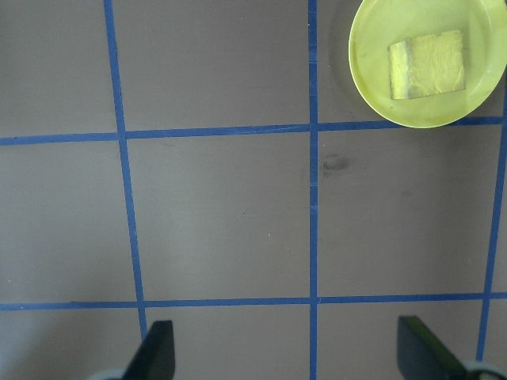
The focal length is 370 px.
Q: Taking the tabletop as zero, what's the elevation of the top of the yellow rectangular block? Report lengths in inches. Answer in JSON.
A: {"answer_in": 2.5}
